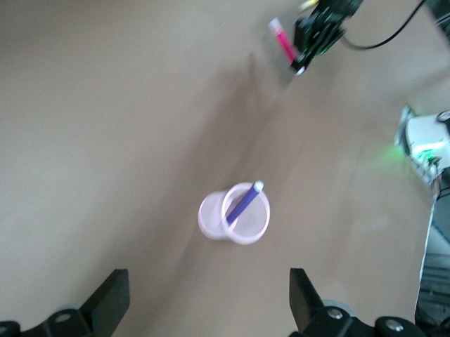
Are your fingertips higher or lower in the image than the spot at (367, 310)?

higher

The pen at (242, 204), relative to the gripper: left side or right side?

right

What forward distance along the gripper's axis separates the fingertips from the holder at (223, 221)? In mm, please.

about 245 mm

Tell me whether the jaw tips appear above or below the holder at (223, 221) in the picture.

below

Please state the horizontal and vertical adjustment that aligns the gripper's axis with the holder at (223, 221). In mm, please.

right 5 mm and down 35 mm

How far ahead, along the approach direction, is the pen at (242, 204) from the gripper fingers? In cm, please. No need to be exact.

about 28 cm

